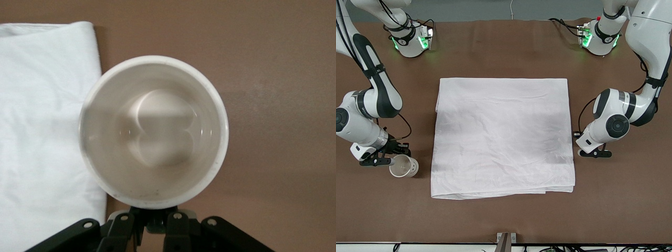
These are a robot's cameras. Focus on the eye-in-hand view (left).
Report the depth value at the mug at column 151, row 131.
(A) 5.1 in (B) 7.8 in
B
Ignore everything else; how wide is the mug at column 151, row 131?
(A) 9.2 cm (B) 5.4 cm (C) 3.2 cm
A
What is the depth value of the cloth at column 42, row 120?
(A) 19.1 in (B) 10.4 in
B
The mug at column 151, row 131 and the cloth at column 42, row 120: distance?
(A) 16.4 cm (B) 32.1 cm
A
